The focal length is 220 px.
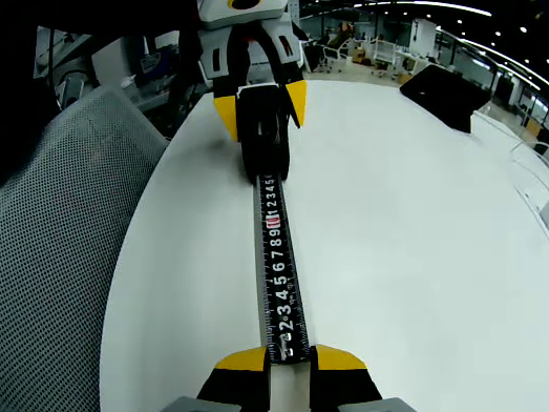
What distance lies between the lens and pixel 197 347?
119mm

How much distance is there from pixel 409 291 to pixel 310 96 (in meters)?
0.423

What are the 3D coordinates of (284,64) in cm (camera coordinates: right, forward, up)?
(0.8, 19.1, 14.3)

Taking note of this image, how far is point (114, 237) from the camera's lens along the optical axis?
8.35 inches

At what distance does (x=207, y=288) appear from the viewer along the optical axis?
0.151 m

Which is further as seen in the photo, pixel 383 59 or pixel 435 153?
pixel 383 59

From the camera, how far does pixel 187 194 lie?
0.229m

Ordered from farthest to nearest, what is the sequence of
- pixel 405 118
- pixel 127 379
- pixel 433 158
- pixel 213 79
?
1. pixel 405 118
2. pixel 433 158
3. pixel 213 79
4. pixel 127 379

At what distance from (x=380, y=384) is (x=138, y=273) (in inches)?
8.10

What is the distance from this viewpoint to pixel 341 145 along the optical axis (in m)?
0.269

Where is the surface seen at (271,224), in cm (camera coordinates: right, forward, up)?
(-0.2, 17.1, -1.4)

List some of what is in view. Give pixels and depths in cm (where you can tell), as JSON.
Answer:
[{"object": "mesh chair", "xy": [37, 254]}, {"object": "case", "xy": [265, 134], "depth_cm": 19.2}]

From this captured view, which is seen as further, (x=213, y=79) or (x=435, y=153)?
(x=435, y=153)

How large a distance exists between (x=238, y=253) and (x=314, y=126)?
230 mm

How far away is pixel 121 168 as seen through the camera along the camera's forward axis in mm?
249

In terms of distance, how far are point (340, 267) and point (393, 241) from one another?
0.053m

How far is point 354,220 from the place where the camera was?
18.3cm

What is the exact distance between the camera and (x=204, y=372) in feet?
0.351
